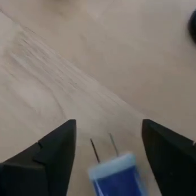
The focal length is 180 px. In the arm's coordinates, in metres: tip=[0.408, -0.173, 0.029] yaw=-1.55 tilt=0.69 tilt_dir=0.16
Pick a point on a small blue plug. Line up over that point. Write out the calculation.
Small blue plug: pixel (116, 173)
Where the gripper would land: (109, 132)
Offset right in the picture ≈ 0.003 m
Offset up in the picture ≈ -0.027 m
Picture right, in the arm's axes = (cos(yaw), sin(yaw)) = (cos(-1.55), sin(-1.55)) = (0.021, -1.000)
Picture up, in the arm's axes = (-sin(yaw), cos(yaw)) = (1.000, 0.021)
Move = offset right * picture right + offset up * picture up = 0.003 * (0.021, -1.000) + (-0.027) * (1.000, 0.021) = (-0.027, -0.004) m
New position = tip + move = (0.408, -0.173) + (-0.027, -0.004) = (0.381, -0.177) m
Distance to move = sqrt((-0.027)^2 + (-0.004)^2) = 0.027 m
Lined up already (within 0.02 m)? 0.027 >= 0.02, so no
